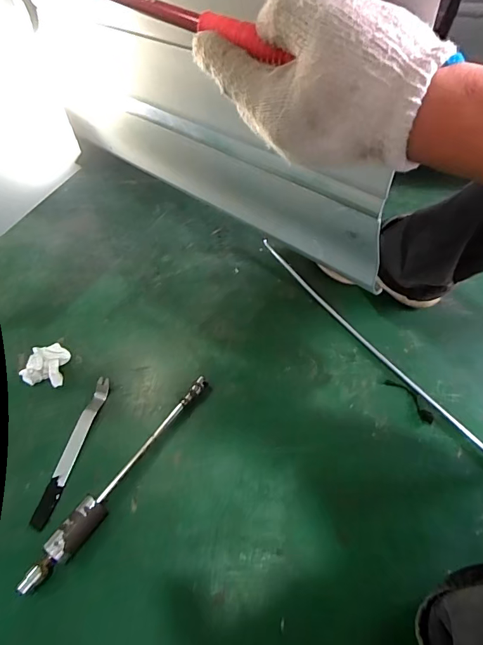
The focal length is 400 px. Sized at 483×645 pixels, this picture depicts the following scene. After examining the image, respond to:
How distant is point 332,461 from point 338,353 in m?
0.21

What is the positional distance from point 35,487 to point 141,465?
163 mm

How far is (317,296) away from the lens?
0.84m

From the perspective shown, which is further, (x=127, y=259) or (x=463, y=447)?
(x=127, y=259)

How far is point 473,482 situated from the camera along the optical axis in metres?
0.62

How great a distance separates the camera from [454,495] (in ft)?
2.00

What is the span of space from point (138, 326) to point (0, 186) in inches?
13.15

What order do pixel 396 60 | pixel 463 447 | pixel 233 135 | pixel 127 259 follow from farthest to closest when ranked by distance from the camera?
pixel 127 259 > pixel 463 447 > pixel 233 135 > pixel 396 60

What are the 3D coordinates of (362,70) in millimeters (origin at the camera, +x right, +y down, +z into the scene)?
(61, -128, 204)

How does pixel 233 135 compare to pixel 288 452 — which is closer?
pixel 233 135

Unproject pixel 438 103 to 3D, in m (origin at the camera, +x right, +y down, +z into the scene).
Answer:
(0.099, -0.110, 0.201)

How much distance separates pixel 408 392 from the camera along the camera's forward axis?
72.1 cm

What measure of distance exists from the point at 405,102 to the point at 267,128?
78mm

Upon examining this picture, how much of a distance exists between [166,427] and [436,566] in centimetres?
43.1

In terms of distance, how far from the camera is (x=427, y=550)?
554 millimetres

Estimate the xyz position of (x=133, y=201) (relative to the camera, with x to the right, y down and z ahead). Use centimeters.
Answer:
(-27.5, -30.8, 101.9)

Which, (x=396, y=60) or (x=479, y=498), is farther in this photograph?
(x=479, y=498)

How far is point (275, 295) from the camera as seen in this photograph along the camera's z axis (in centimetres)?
83.7

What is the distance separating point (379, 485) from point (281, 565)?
0.619ft

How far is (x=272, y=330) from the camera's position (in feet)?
2.60

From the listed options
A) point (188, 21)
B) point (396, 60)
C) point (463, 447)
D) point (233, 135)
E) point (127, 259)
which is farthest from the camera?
point (127, 259)

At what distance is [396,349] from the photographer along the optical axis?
77.3cm

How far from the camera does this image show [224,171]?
45.1 centimetres
